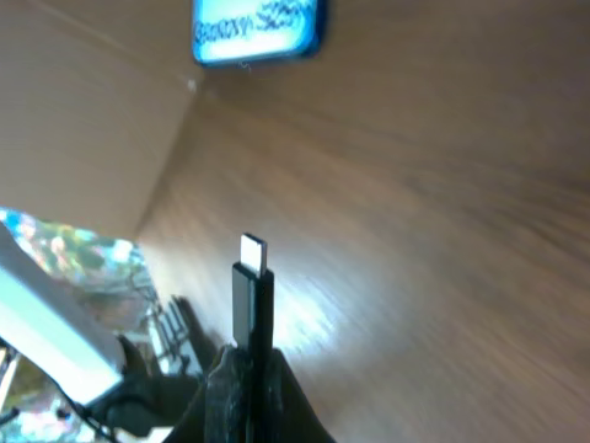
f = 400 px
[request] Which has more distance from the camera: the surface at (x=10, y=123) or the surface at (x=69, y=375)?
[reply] the surface at (x=10, y=123)
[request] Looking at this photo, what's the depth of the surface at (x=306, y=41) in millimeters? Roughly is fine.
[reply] about 126 mm
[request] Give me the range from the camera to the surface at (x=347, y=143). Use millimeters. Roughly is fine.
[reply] about 451 mm
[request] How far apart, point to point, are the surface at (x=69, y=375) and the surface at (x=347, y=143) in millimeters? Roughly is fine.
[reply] about 370 mm
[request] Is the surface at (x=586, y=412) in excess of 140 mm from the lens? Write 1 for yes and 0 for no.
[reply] 1
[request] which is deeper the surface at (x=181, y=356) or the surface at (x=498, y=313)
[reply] the surface at (x=181, y=356)
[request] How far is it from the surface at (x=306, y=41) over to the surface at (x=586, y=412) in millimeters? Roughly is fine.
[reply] about 257 mm
